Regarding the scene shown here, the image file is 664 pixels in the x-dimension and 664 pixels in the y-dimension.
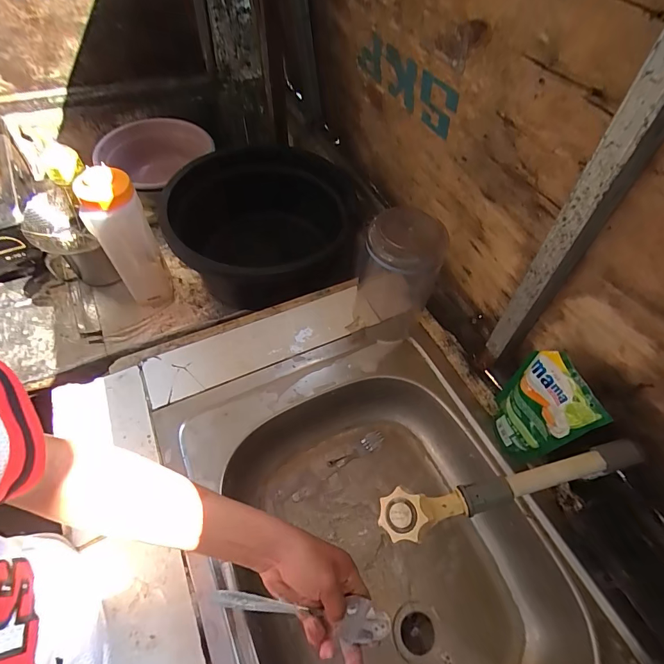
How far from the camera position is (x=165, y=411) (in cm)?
56.1

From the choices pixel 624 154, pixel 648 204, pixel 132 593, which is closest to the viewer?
pixel 624 154

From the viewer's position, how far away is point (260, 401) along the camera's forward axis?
57.9cm

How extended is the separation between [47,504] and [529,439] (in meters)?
0.554

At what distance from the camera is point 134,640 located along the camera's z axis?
41.1 centimetres

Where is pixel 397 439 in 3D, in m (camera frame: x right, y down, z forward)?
(0.114, 0.189, 0.657)

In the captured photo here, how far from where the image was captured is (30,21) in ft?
3.445

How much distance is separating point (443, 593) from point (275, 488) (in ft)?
0.949

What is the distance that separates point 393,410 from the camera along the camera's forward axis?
2.126 ft

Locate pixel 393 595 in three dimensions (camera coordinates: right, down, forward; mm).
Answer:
(88, 378, 537)

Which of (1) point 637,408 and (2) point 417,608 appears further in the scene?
(2) point 417,608

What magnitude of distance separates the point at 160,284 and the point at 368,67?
65.0 cm

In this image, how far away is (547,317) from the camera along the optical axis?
1.636 ft

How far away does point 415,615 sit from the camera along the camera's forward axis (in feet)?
1.730

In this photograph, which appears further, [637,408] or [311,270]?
[311,270]

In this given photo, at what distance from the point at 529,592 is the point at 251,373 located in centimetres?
50.2

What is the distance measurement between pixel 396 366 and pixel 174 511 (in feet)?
1.279

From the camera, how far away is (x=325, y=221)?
3.410 ft

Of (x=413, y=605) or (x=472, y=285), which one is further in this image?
(x=472, y=285)

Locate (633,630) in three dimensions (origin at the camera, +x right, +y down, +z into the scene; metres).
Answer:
(0.350, 0.347, 0.434)

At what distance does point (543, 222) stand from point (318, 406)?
1.316ft

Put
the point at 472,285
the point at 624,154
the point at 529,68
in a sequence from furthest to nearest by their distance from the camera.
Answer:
1. the point at 472,285
2. the point at 529,68
3. the point at 624,154

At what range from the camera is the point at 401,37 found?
1.827ft
